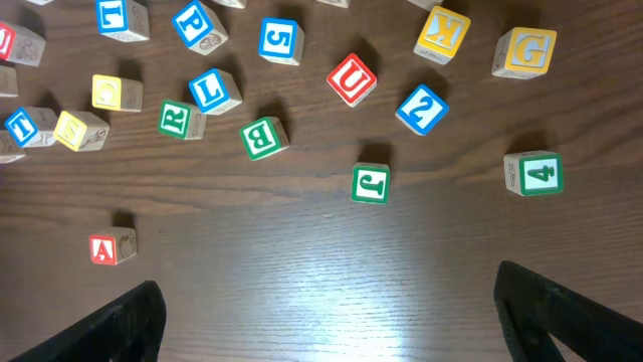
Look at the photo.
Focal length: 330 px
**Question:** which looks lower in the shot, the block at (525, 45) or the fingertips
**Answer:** the fingertips

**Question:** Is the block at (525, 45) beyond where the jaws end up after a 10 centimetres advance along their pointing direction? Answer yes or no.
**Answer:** yes

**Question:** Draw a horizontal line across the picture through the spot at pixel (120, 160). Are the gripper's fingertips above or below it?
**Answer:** below

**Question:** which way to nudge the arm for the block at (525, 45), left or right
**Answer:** right

